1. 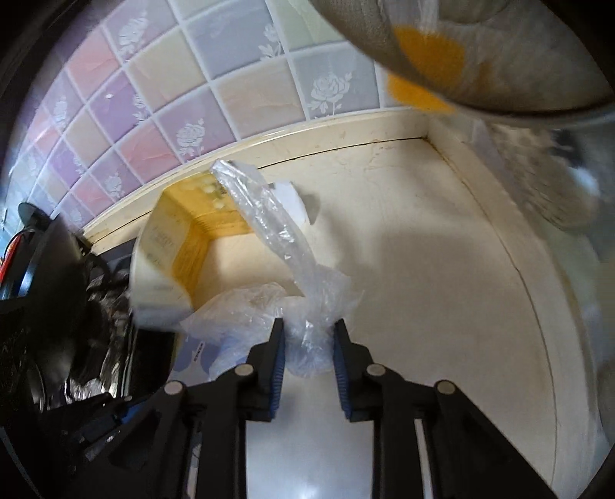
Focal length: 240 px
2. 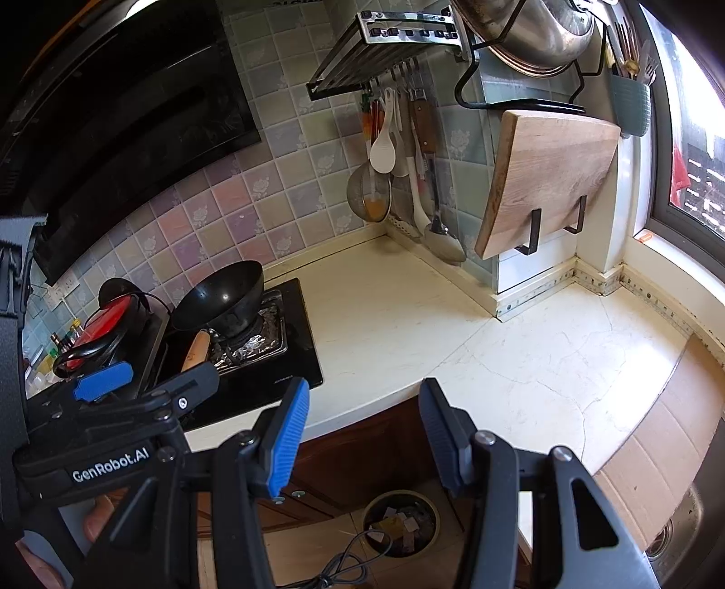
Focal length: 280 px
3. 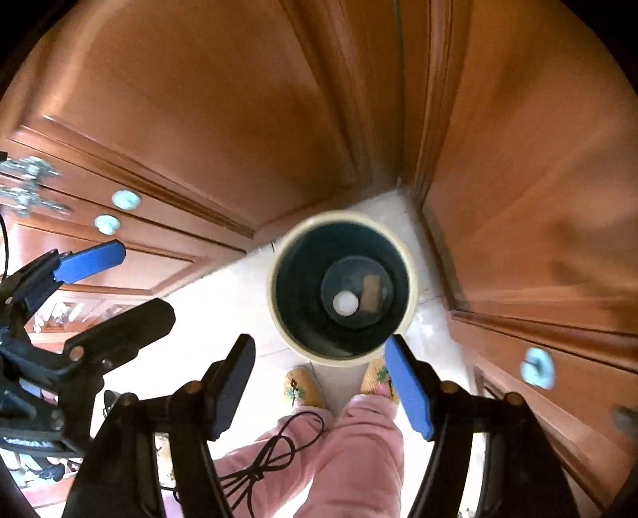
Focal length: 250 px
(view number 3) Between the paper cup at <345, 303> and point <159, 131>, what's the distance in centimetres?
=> Approximately 46.6 cm
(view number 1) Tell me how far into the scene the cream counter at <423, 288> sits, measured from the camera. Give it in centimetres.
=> Approximately 15.8 cm
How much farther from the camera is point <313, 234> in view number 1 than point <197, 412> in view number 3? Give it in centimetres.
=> 14.7 cm
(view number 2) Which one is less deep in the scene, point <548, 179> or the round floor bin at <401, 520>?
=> Point <548, 179>
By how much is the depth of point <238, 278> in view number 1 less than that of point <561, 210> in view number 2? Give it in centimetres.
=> 12.9 cm
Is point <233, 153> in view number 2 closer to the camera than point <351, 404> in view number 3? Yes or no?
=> No
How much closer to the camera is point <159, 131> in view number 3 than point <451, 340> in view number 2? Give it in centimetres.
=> 29.3 cm
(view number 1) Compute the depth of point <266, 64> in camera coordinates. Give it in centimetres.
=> Approximately 18.8 cm
